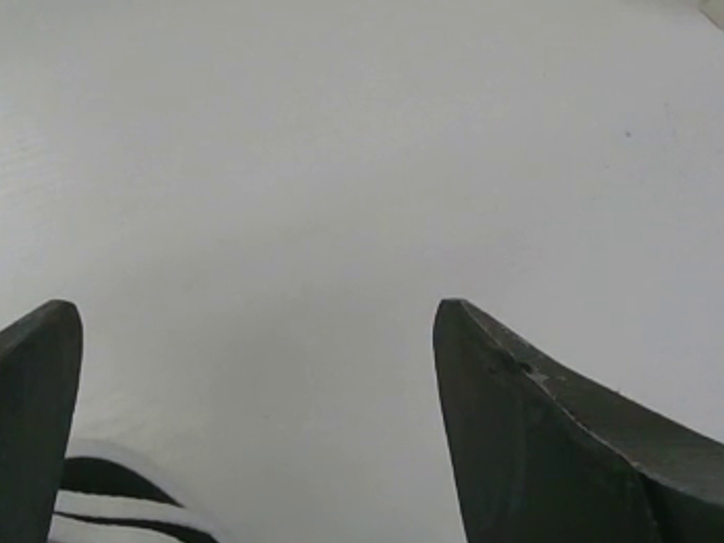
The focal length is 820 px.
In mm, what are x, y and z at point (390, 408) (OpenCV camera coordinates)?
(11, 56, 345)

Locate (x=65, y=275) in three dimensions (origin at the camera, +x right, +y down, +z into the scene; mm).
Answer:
(-125, 2, 333)

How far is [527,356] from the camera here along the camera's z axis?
4.78 inches

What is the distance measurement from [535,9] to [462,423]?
35.3 cm

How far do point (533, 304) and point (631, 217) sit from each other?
0.072 m

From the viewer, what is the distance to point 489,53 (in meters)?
0.422

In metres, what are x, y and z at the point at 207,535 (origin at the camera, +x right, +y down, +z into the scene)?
(-0.049, 0.083, 0.259)

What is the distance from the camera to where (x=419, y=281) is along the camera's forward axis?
14.48 inches

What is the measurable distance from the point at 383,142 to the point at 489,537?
0.939ft

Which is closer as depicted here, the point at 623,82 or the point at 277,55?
the point at 277,55

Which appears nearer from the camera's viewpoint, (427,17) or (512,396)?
(512,396)

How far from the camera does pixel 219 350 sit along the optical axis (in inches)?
13.27

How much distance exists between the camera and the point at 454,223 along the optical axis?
383 millimetres

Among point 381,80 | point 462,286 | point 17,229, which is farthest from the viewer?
point 381,80

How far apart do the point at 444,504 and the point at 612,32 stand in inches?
10.50

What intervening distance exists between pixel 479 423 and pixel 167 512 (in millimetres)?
154

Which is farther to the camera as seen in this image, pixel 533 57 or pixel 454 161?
pixel 533 57

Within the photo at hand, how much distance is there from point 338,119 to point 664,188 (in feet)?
0.541

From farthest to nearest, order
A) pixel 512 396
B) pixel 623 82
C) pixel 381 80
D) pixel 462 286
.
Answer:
pixel 623 82, pixel 381 80, pixel 462 286, pixel 512 396

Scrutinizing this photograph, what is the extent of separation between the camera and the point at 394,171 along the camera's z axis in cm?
38.5

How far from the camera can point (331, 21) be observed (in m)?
0.407

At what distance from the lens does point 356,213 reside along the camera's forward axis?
0.373m

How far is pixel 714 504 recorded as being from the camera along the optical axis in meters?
0.069
